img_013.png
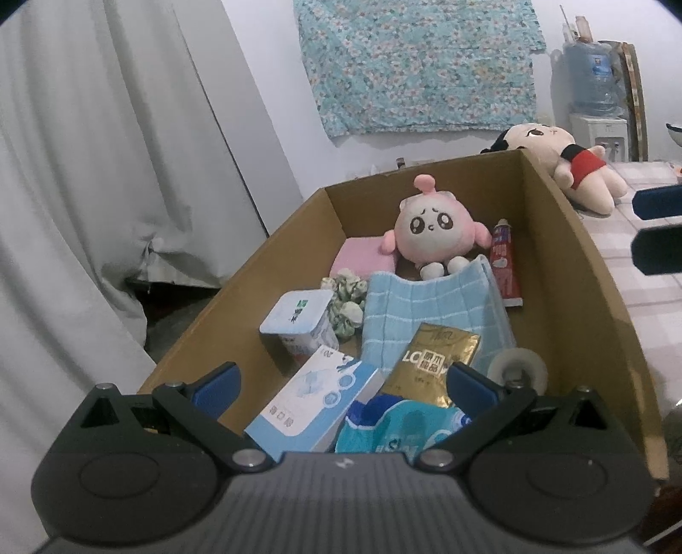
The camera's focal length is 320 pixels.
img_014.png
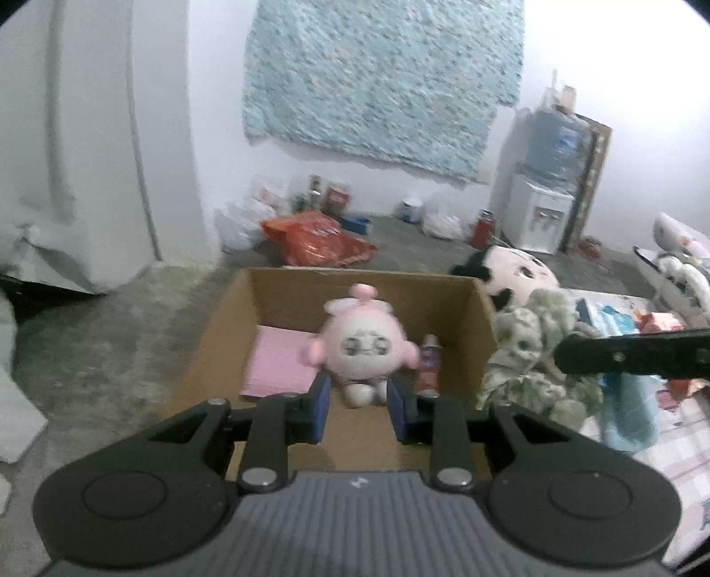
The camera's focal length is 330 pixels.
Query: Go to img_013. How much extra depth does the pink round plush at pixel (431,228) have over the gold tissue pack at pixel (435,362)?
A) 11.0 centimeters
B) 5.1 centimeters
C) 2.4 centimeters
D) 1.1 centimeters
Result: A
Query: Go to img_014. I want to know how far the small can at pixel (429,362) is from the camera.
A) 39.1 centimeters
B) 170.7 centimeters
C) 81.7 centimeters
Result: A
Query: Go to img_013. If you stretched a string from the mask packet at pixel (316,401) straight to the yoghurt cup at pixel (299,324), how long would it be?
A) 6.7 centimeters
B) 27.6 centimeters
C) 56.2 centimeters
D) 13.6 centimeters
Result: A
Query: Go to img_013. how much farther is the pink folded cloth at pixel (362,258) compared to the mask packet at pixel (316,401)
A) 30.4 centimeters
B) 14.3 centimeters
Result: B
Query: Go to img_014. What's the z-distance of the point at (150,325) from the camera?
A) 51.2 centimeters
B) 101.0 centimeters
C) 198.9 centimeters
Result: B
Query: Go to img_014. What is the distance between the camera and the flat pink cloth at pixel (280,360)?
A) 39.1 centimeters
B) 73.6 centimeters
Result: A
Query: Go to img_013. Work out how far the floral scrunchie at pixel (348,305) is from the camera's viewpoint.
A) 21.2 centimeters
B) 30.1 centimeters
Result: B
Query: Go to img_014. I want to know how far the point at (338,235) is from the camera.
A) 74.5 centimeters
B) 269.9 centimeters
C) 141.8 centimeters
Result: C
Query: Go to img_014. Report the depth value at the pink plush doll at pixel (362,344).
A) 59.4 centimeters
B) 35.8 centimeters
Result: B
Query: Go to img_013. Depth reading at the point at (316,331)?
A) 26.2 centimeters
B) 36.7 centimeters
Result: A
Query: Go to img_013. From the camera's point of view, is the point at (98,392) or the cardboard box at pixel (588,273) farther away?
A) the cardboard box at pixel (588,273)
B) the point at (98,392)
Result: A
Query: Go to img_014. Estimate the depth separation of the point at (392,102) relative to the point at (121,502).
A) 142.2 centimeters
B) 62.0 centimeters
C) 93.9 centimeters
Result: A
